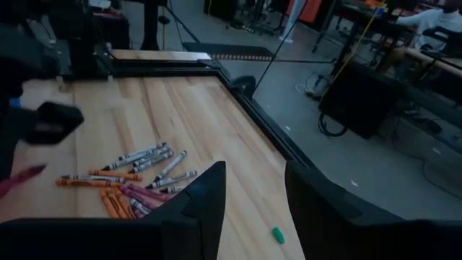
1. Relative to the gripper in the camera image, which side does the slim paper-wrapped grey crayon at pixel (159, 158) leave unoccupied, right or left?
right
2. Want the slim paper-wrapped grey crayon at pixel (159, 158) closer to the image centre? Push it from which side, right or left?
left
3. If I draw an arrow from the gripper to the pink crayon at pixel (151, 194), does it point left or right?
left
